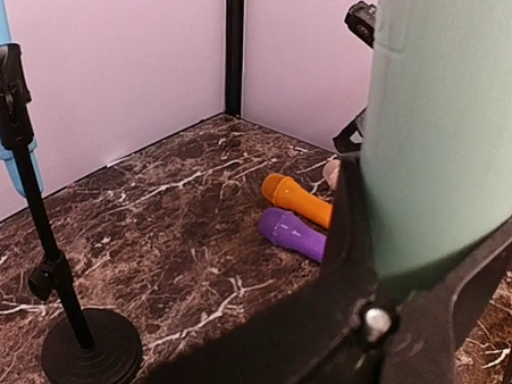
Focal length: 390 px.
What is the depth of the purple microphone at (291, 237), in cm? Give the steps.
Physical size ≈ 4.1 cm
Edges: (287, 248), (299, 219)
Size in the image = √((299 − 287)² + (248 − 219)²) = 31 px
Depth = focal length × physical size ÷ size in the image = 390 × 4.1 ÷ 31 = 51.6 cm
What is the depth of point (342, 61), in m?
0.713
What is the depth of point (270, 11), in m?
0.762
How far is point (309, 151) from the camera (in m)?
0.745
